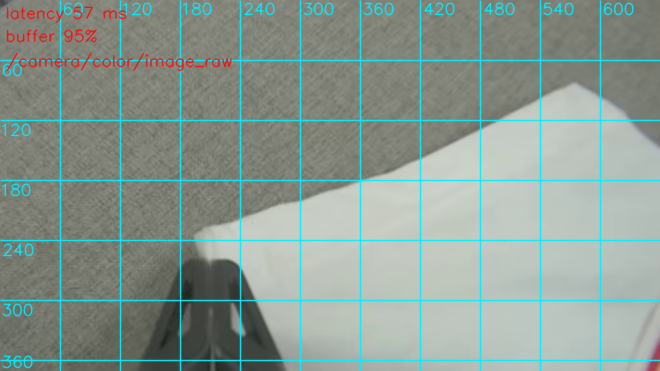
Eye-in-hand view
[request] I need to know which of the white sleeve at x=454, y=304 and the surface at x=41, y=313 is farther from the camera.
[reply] The white sleeve at x=454, y=304
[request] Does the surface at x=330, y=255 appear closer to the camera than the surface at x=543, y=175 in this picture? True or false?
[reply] True
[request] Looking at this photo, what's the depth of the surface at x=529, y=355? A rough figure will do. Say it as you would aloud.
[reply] Fourteen centimetres
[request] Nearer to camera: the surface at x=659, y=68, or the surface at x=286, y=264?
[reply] The surface at x=286, y=264
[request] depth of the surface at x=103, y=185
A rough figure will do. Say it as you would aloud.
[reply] Thirteen centimetres
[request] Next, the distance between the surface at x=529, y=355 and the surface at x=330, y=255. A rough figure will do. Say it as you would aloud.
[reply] Six centimetres
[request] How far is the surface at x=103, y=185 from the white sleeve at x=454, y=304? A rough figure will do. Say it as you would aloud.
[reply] Eleven centimetres
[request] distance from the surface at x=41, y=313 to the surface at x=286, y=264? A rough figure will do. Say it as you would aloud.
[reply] Seven centimetres
